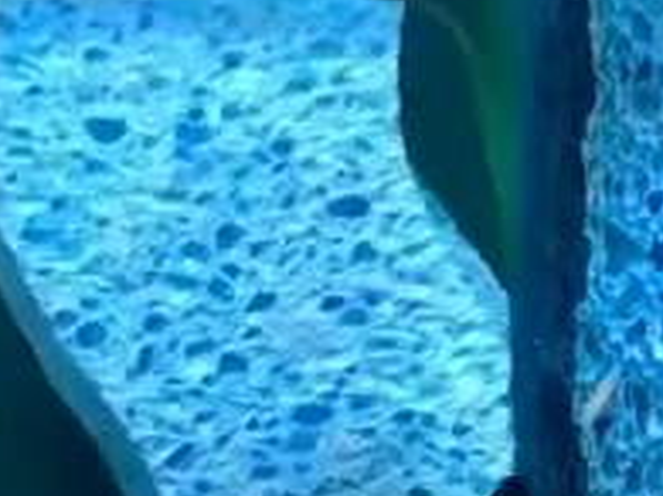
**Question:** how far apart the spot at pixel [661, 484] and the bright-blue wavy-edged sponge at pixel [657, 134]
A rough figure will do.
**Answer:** Just about 0.03 meters.

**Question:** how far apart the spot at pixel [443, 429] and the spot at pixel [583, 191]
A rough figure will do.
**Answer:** Just about 0.08 meters.

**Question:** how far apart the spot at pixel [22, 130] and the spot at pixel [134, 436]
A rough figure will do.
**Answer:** Just about 0.04 meters.

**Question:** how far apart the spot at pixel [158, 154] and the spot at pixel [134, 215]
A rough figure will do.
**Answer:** Just about 0.01 meters.

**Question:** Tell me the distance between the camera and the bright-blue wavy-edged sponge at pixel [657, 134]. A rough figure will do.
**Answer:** Depth: 0.08 meters.

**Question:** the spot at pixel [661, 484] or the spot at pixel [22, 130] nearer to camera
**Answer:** The spot at pixel [661, 484] is closer to the camera.

